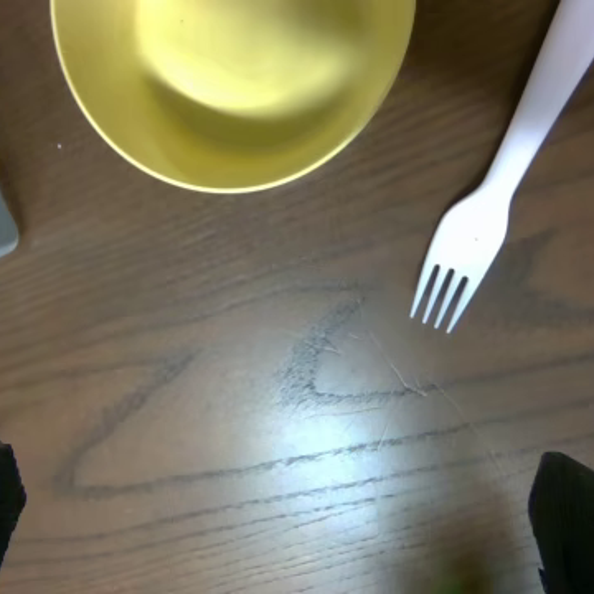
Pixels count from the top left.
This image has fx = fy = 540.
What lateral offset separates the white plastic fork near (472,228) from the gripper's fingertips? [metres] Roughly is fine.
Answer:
0.08 metres to the right
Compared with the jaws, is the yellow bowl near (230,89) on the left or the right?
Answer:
left
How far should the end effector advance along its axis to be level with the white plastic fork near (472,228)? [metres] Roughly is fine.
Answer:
around 0.13 metres
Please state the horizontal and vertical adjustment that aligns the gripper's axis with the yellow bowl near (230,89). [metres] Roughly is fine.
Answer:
0.02 metres to the left, 0.06 metres up
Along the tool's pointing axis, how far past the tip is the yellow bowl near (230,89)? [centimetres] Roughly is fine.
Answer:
around 16 centimetres
